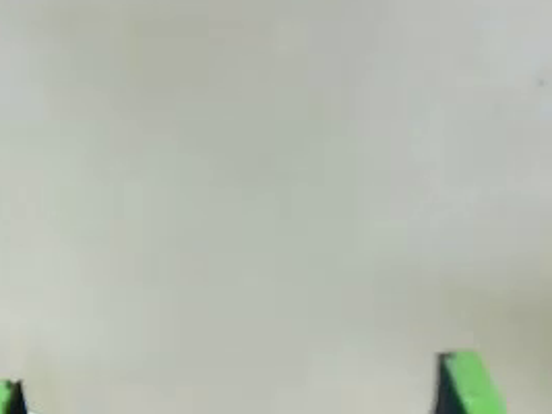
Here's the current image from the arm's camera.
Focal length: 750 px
What's the distance to the point at column 335, row 61 from the camera position? No need to be exact. approx. 39 centimeters
What's the distance to the point at column 369, row 1 from the camera position? No need to be exact. approx. 38 centimeters
What's the distance to the point at column 344, row 73 from the camera position? No need to be exact. approx. 39 centimeters
What's the distance to the point at column 135, row 104 from the camera position? No need to be exact. approx. 46 centimeters
